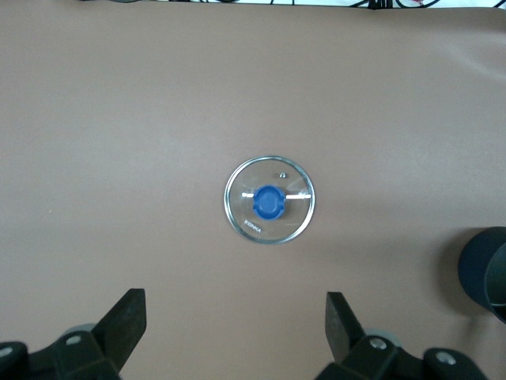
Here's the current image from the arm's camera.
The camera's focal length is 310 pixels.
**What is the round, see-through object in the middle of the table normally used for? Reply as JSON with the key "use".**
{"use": "covering a pot or pan"}

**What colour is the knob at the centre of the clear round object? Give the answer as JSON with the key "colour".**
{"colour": "blue"}

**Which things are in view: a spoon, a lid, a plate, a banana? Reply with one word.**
Lid

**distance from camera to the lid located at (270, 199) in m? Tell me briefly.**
Approximately 0.538 m.

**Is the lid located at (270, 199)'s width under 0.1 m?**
no

